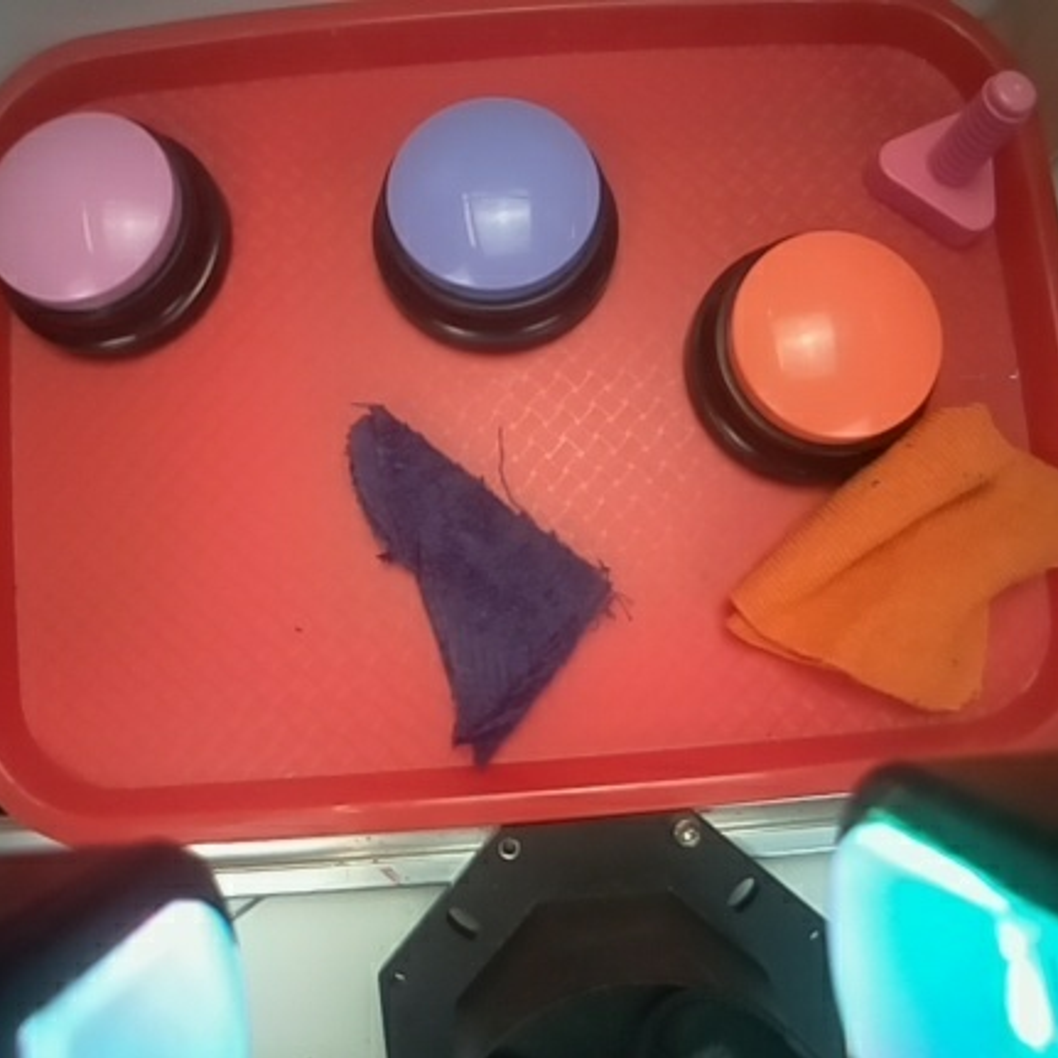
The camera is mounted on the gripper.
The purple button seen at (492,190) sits 26.6 cm from the camera.
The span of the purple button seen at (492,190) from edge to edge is 7.2 cm.
